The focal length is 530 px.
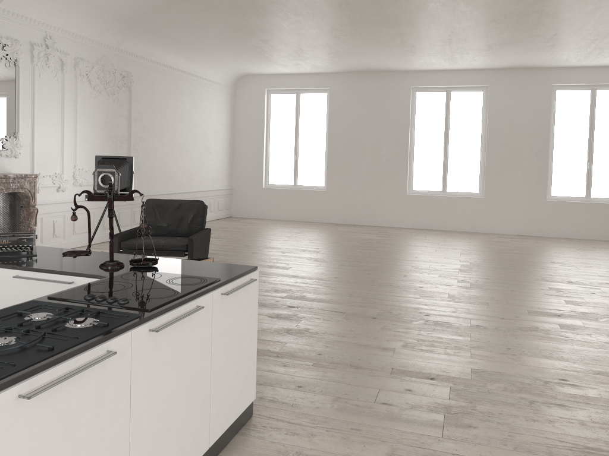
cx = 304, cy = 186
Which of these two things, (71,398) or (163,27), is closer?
(71,398)

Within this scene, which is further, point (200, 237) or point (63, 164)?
point (63, 164)

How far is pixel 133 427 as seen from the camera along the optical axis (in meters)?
1.94

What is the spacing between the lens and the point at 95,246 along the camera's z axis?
8.81 meters

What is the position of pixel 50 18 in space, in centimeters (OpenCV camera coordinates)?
(-380, -251, 785)

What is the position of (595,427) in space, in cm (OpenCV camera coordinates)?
(170, 141, 306)

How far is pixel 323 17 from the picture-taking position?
832 centimetres

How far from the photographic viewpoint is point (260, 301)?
562 centimetres

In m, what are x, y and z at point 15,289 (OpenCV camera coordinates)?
(-1.58, 0.56, 2.87)

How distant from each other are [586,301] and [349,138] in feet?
26.0

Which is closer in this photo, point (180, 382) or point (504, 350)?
point (180, 382)

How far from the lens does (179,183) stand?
459 inches

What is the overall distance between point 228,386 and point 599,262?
26.4ft

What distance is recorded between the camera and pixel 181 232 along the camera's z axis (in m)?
6.87

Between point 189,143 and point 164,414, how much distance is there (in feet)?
33.6

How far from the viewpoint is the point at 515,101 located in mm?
12070

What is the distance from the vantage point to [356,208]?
1326 cm

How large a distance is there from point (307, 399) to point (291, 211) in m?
10.5

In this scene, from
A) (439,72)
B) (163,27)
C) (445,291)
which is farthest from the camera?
(439,72)

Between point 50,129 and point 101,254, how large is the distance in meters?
5.55

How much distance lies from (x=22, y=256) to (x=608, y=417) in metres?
3.67

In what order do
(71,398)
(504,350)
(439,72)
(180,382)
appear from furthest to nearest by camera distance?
(439,72)
(504,350)
(180,382)
(71,398)

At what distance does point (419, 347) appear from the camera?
435 cm
